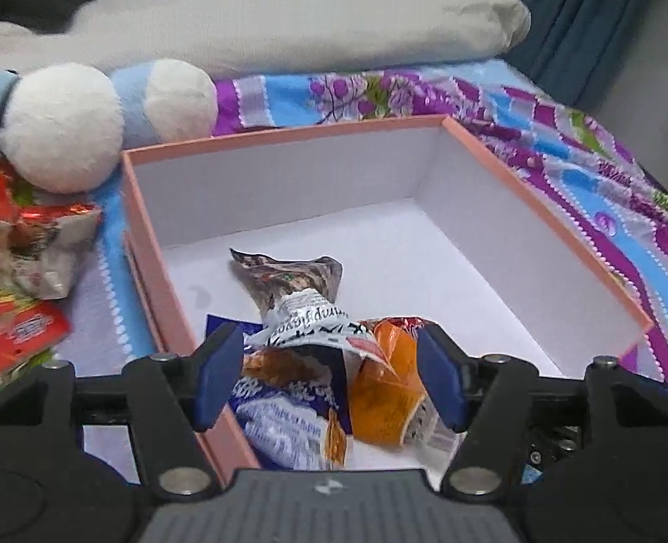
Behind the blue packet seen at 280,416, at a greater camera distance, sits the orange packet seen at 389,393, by 0.048 m.
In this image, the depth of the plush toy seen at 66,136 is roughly 0.397 m.
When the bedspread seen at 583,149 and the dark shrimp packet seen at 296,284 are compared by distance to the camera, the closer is the dark shrimp packet.
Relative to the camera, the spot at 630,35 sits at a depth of 1.883 m.
